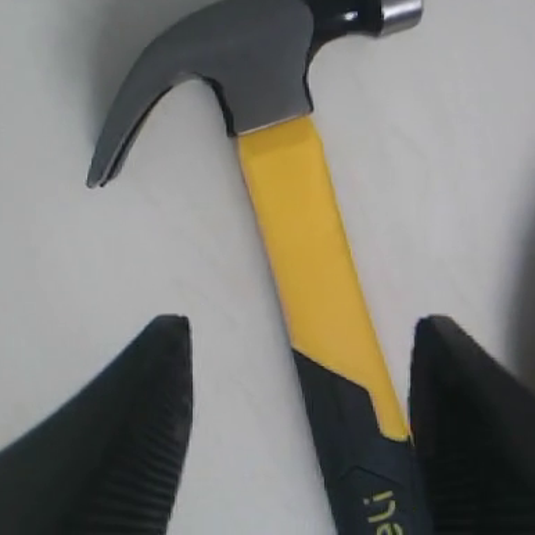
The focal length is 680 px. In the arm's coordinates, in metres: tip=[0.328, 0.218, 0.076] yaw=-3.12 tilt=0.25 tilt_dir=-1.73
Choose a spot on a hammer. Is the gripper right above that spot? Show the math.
Hammer: at (302, 246)
Spot straight below the gripper: (281, 255)
Error right in the picture ≈ 0.006 m
Error up in the picture ≈ 0.003 m
Picture right, in the arm's axes = (cos(yaw), sin(yaw)) = (cos(-3.12), sin(-3.12)) = (-1.000, -0.022)
Picture up, in the arm's axes = (-sin(yaw), cos(yaw)) = (0.022, -1.000)
Move = error right · picture right + error up · picture up = 0.006 · (-1.000, -0.022) + 0.003 · (0.022, -1.000) = (-0.006, -0.003) m
Goal = tip + move = (0.328, 0.218) + (-0.006, -0.003) = (0.322, 0.215) m
Distance to move = √((-0.006)² + (-0.003)²) = 0.007 m
Lined up (within 0.02 m)? 0.007 < 0.02, so yes
